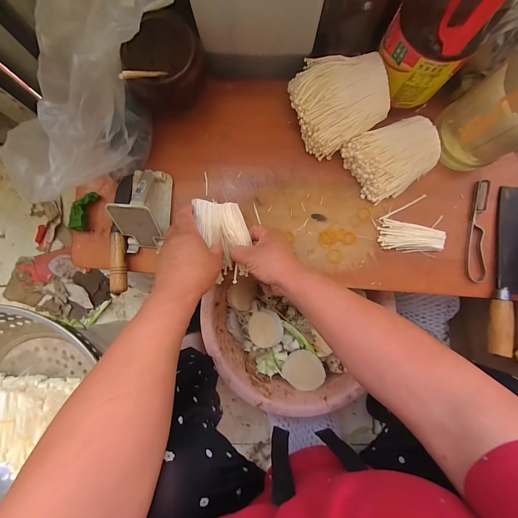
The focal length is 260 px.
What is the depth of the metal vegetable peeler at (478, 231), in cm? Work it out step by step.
Opposite edges: (479, 180), (474, 283)
Physical span ≈ 16.6 cm
Span in pixels = √((479 − 474)² + (283 − 180)²) = 103 px
Distance from the camera = focal length × physical span / span in pixels = 260 × 16.6 / 103 = 41.9 cm
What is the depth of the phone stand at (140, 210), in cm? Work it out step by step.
Opposite edges: (139, 170), (139, 247)
Physical span ≈ 11.7 cm
Span in pixels = 247 − 170 = 77 px
Distance from the camera = focal length × physical span / span in pixels = 260 × 11.7 / 77 = 39.5 cm
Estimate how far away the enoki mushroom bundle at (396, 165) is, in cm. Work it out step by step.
Opposite edges: (351, 175), (437, 132)
Physical span ≈ 14.9 cm
Span in pixels = √((437 − 351)² + (175 − 132)²) = 96 px
Distance from the camera = focal length × physical span / span in pixels = 260 × 14.9 / 96 = 40.4 cm
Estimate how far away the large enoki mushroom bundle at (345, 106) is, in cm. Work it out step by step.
Opposite edges: (328, 55), (328, 160)
Physical span ≈ 15.9 cm
Span in pixels = 160 − 55 = 105 px
Distance from the camera = focal length × physical span / span in pixels = 260 × 15.9 / 105 = 39.4 cm
